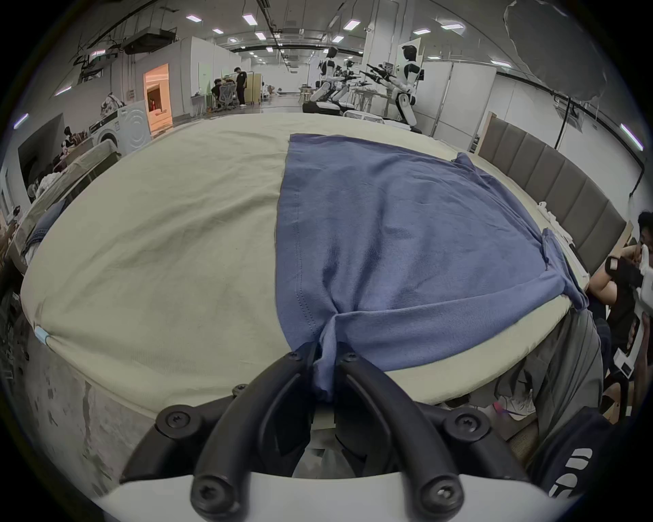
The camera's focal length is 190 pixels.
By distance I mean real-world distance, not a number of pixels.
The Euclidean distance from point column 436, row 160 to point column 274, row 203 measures 446 millimeters.
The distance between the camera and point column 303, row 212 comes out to 188 millimeters.
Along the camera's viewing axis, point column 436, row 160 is 404 millimeters out.
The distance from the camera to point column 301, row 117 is 651 millimeters.
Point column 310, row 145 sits 338 millimeters from the camera.
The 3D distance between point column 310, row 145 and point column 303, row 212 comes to 236 millimeters.
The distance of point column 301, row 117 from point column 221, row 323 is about 836 millimeters.
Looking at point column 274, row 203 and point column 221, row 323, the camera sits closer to point column 221, row 323.
